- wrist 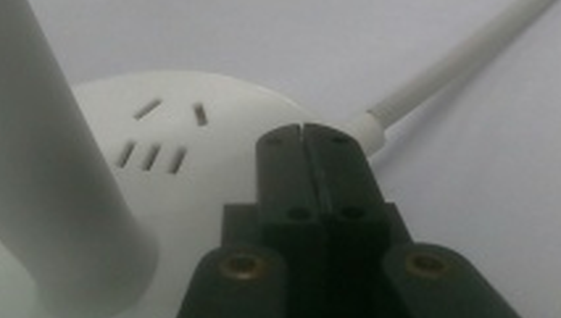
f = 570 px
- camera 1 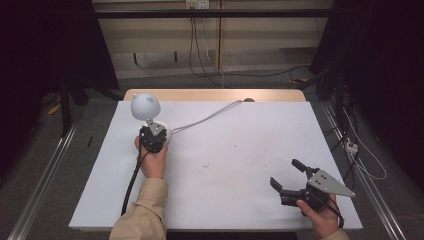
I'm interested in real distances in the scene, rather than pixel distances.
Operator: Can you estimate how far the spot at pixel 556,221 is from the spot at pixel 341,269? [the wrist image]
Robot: Best guess: 87mm.
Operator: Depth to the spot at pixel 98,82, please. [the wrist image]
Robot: The camera is 146mm from the spot at pixel 98,82.
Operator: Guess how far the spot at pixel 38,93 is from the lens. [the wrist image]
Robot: 72mm, roughly.
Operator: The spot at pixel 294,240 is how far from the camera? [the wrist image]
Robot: It's 74mm away.
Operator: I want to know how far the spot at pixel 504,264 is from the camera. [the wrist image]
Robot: Estimated at 135mm.
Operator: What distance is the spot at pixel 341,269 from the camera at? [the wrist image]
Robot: It's about 75mm away.
